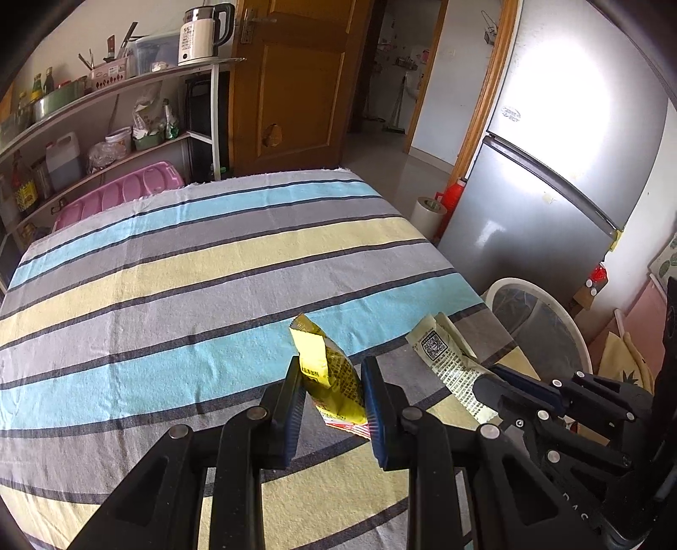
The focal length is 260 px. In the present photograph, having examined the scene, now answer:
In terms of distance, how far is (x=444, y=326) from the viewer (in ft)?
0.523

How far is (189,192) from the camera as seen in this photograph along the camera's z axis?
11.39 inches

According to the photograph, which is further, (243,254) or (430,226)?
(430,226)

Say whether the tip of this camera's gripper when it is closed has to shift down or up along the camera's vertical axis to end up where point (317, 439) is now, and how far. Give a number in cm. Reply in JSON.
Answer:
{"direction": "down", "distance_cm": 5.1}

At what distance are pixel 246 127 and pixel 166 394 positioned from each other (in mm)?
1174

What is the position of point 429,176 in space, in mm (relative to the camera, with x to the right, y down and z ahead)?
(790, -1008, 1931)

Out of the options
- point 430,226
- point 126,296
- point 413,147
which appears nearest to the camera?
point 126,296

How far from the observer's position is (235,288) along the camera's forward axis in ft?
0.664

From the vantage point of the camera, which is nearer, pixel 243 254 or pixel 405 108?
pixel 243 254

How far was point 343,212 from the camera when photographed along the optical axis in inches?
11.86

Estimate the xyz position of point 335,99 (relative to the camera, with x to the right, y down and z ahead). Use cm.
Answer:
(-0.2, -111.2, 116.1)

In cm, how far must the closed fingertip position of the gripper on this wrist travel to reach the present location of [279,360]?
5.4

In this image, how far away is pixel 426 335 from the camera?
6.29 inches

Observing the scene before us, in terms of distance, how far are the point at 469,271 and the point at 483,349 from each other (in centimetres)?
68.0

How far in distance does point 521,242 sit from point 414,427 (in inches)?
30.17

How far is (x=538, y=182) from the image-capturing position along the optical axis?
483 mm

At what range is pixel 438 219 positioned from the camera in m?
0.932

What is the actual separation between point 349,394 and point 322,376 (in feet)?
0.048

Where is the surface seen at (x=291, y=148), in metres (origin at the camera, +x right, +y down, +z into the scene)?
(-0.235, -0.782, 1.204)

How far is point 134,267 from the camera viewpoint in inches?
7.76

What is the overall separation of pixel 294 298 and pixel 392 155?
2.395 meters

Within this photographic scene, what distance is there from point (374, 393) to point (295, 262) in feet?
0.536

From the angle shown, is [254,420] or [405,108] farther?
[405,108]

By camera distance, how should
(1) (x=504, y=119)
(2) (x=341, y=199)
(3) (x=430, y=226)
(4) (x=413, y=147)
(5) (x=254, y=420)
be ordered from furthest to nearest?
(4) (x=413, y=147) > (3) (x=430, y=226) > (1) (x=504, y=119) > (2) (x=341, y=199) > (5) (x=254, y=420)

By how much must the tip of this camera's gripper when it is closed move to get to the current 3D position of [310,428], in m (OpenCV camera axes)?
(-0.015, 0.045, 0.011)

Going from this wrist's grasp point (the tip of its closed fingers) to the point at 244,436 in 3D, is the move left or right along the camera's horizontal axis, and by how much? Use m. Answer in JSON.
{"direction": "left", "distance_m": 0.027}

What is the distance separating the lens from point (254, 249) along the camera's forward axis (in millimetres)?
237
